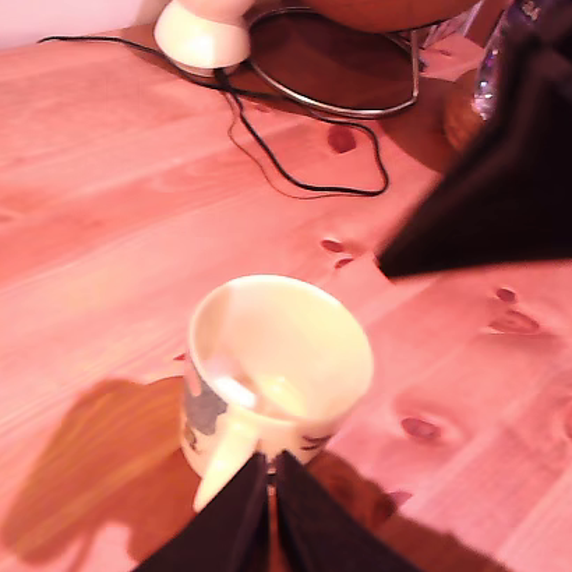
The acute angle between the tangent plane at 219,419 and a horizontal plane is 89 deg.
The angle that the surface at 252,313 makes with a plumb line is 6 deg.
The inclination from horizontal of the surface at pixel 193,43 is 65 deg.
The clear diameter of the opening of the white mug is 0.08 meters.
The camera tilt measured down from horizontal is 44 deg.
